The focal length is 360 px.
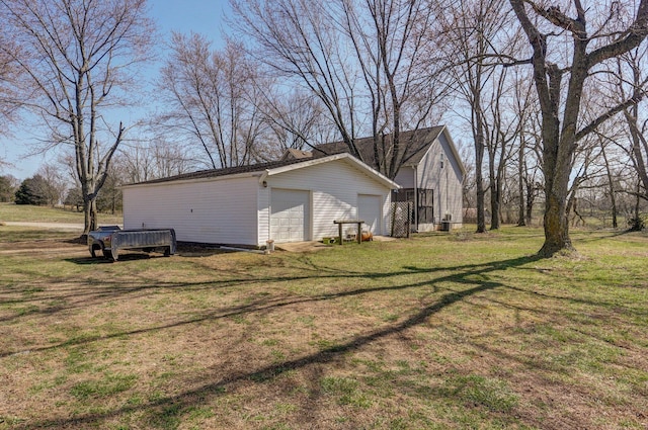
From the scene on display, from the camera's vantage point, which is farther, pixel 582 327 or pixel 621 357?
pixel 582 327

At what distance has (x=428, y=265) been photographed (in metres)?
9.04

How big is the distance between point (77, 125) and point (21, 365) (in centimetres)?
1784

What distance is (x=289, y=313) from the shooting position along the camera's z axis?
508 centimetres

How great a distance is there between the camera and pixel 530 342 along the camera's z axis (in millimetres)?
3926

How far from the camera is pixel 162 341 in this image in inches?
158

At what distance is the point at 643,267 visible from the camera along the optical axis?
8.29 m

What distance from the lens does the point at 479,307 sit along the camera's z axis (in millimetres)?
5285

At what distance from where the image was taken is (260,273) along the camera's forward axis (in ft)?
27.1

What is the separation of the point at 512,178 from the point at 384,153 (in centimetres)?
2156

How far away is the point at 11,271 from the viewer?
830 centimetres

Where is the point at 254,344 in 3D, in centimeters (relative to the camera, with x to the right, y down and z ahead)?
(-74, 139, 389)

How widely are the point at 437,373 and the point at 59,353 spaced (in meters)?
3.71

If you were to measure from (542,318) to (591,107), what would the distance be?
17739 mm

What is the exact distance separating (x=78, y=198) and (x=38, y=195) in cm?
862

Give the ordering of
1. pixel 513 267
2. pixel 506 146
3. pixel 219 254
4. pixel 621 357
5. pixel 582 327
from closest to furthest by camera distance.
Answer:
pixel 621 357 → pixel 582 327 → pixel 513 267 → pixel 219 254 → pixel 506 146

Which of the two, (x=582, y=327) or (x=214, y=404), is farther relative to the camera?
(x=582, y=327)

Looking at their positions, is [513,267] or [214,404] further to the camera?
[513,267]

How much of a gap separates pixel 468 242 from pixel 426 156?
858 centimetres

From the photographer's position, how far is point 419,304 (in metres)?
5.48

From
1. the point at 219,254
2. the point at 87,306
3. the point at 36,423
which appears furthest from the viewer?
the point at 219,254

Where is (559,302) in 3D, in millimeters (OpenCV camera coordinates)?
(3583, 1325, 5539)

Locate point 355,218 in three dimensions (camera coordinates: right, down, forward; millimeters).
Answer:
(1368, 130, 15617)
